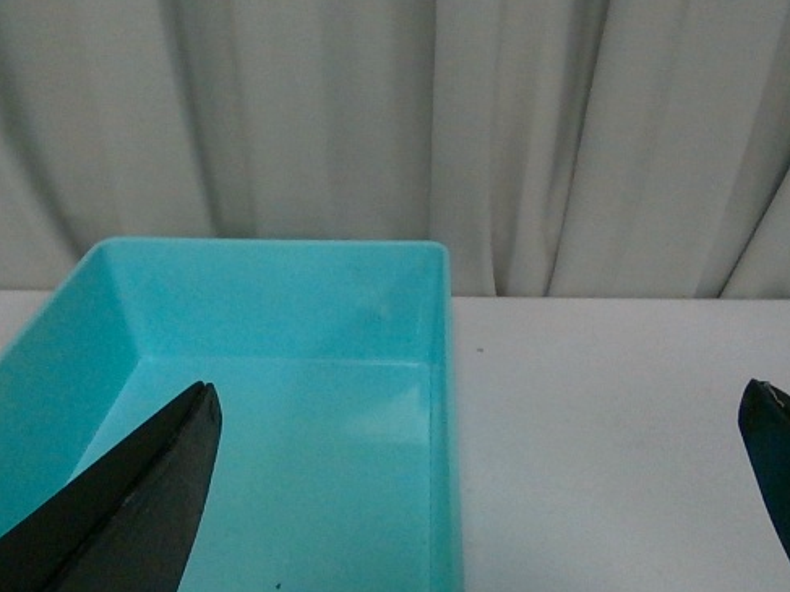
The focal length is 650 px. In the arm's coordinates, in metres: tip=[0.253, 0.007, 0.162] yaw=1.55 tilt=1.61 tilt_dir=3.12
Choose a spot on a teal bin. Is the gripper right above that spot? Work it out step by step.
Teal bin: at (442, 338)
Going straight down, the gripper lands: below the picture
Gap right in the picture ≈ 0.013 m
Gap up in the picture ≈ 0.231 m
Picture right, in the arm's axes = (cos(yaw), sin(yaw)) = (cos(1.55), sin(1.55)) = (0.021, 1.000)
Picture up, in the arm's axes = (-sin(yaw), cos(yaw)) = (-1.000, 0.021)
Move = gap right × picture right + gap up × picture up = 0.013 × (0.021, 1.000) + 0.231 × (-1.000, 0.021) = (-0.231, 0.018) m
Goal = tip + move = (0.253, 0.007) + (-0.231, 0.018) = (0.022, 0.025) m
Length of the move = √((-0.231)² + 0.018²) = 0.232 m
Lined up (within 0.02 m)? 0.232 ≥ 0.02, so no
